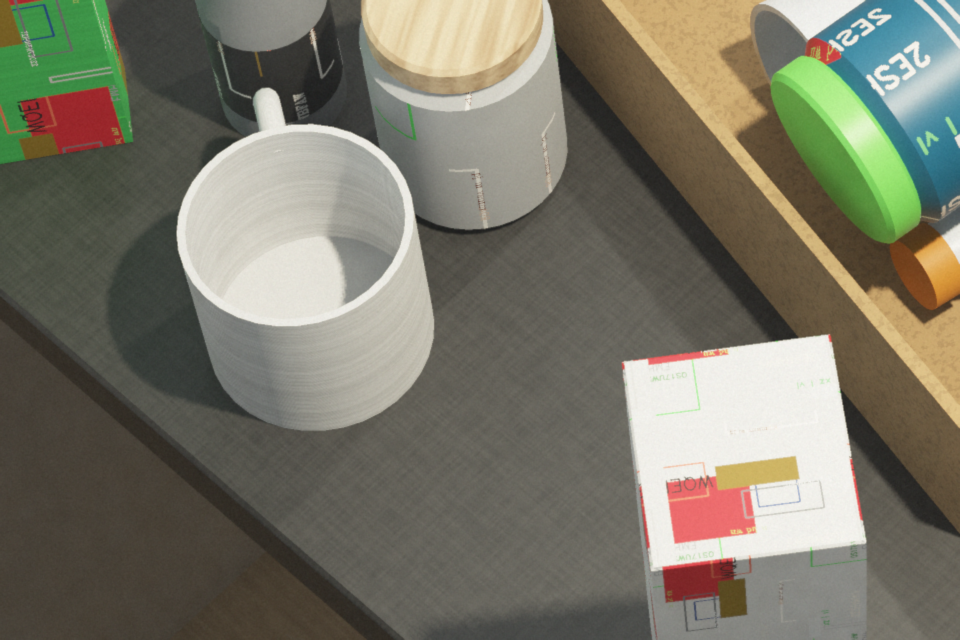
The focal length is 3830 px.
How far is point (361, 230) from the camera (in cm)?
147.4
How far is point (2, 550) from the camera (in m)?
2.019
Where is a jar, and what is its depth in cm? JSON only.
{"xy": [880, 112], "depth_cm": 135.1}
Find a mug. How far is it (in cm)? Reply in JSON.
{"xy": [302, 259], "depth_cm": 148.0}
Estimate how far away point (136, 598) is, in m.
2.167
